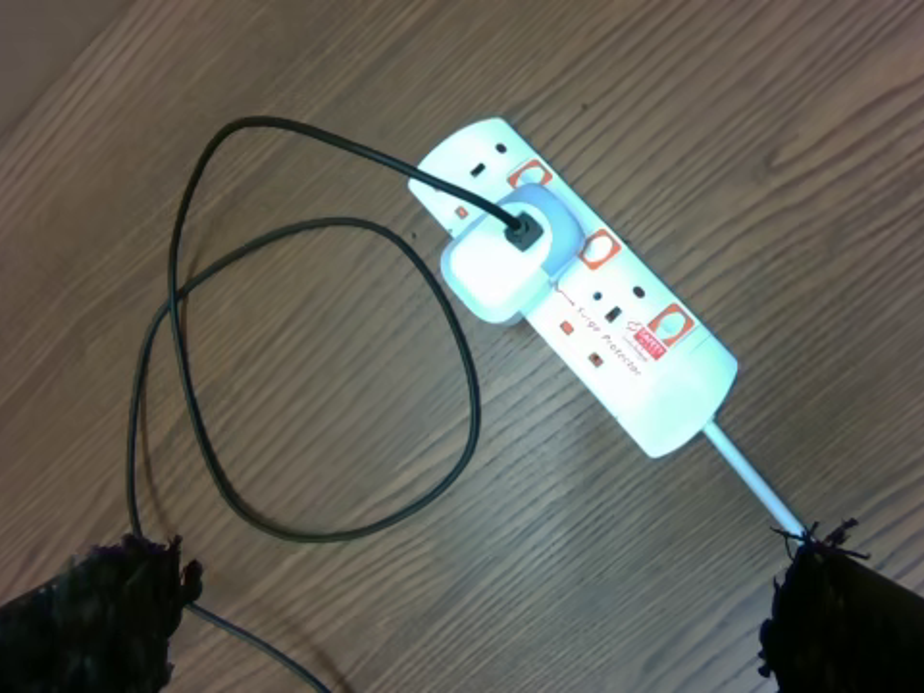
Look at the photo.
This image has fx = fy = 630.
Q1. does the gripper need to shift right to line up with the white adapter seen at 561,278
Return a boolean.
A1. True

Q2. Going 4 in along the direction the fingers point: short of the white adapter seen at 561,278 still? Return a boolean.
A2. True

